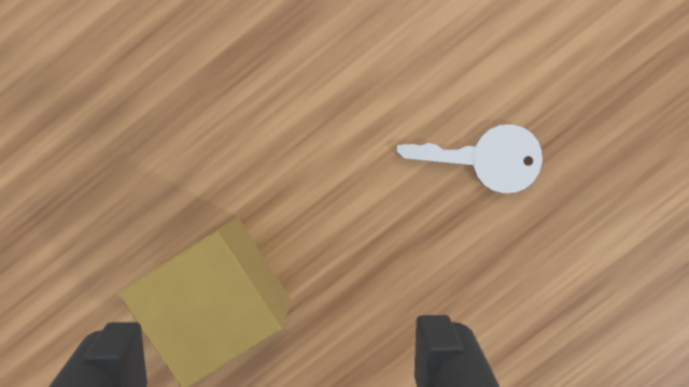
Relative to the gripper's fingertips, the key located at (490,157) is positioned 7.6cm right, 2.7cm up and 9.0cm forward.
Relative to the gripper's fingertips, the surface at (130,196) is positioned 6.4cm left, 1.1cm up and 9.6cm forward.
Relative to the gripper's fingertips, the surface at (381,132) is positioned 3.4cm right, 3.5cm up and 9.7cm forward.
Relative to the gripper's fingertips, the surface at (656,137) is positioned 14.1cm right, 3.4cm up and 9.3cm forward.
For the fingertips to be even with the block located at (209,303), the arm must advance 4.9cm.
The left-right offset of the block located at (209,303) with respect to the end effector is 2.7cm left.
